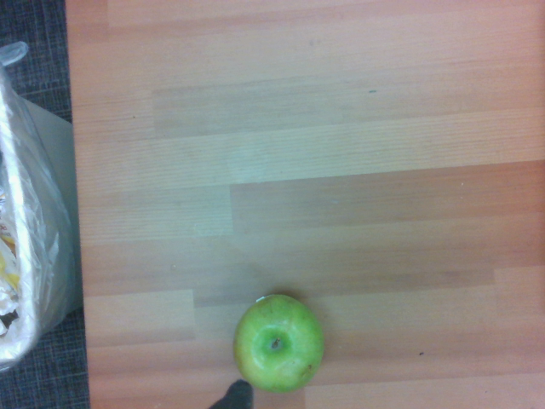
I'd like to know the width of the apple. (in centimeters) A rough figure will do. 7
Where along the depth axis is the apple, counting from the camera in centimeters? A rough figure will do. 38
